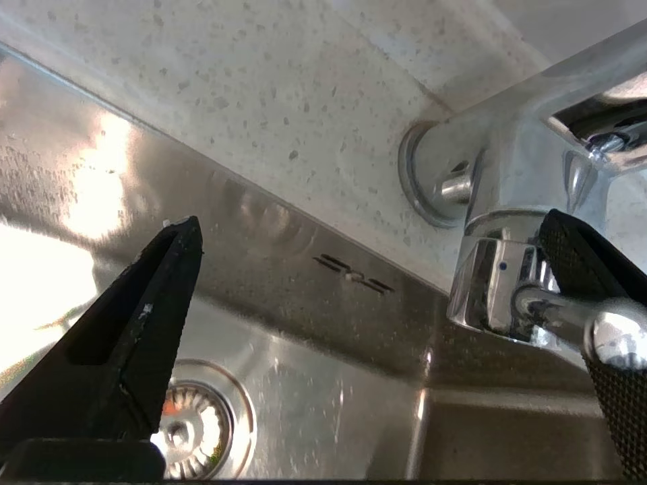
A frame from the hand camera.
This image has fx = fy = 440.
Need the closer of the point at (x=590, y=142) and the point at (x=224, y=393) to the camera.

The point at (x=590, y=142).

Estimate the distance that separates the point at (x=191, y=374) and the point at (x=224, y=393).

0.033 metres.

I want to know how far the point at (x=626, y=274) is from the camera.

0.091 metres.

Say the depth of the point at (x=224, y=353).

0.371 metres.

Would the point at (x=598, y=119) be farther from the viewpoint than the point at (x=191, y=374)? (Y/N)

N.

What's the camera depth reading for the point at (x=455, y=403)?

0.437 metres.

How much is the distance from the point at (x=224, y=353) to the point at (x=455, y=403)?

0.238 metres.

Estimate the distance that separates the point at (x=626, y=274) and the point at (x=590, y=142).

0.093 metres.

